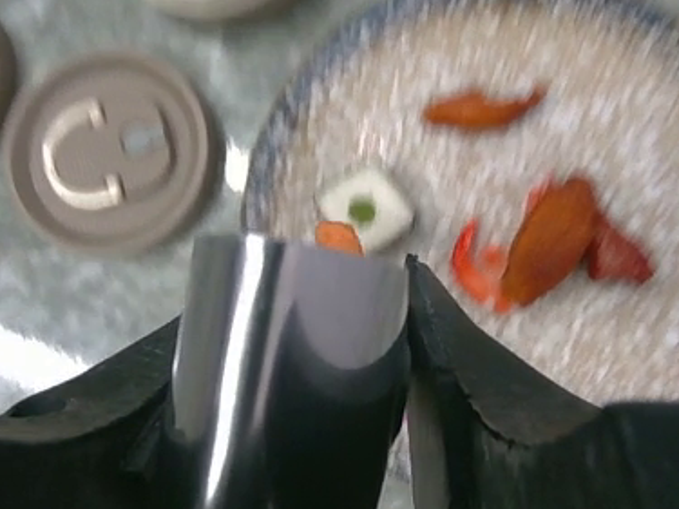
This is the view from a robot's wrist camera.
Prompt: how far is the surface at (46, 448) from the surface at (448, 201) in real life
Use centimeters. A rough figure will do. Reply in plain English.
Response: Straight-line distance, the surface at (448, 201) to the surface at (46, 448): 33 centimeters.

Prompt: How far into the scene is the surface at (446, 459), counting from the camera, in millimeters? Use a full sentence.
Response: Seen from the camera, the surface at (446, 459) lies at a depth of 86 millimeters.

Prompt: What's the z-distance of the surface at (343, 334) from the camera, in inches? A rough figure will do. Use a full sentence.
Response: The camera is separated from the surface at (343, 334) by 4 inches.

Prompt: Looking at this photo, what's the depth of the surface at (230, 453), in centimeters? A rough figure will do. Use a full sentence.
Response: The surface at (230, 453) has a depth from the camera of 9 centimeters.

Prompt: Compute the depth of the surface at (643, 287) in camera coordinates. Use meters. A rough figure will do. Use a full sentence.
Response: Along the camera's viewing axis, the surface at (643, 287) is 0.36 meters out.

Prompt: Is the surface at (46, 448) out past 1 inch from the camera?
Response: yes

